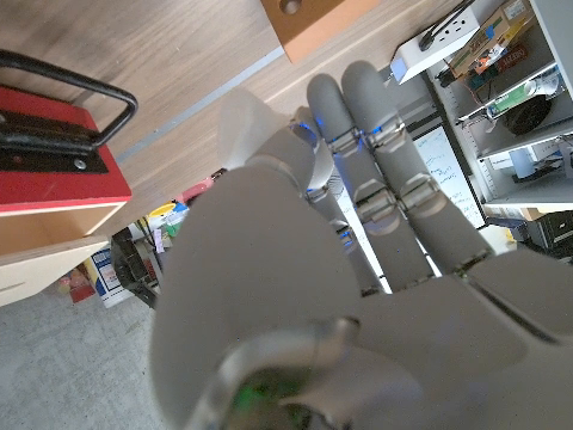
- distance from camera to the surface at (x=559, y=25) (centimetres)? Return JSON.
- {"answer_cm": 108.0}
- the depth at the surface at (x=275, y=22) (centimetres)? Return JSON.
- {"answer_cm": 23.8}
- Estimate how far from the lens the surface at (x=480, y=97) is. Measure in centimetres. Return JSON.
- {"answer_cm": 188.2}
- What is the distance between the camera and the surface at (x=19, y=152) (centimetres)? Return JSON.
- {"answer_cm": 19.3}
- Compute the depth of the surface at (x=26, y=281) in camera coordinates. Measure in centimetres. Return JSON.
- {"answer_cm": 27.7}
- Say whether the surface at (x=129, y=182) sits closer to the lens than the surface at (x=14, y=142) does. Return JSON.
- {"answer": false}
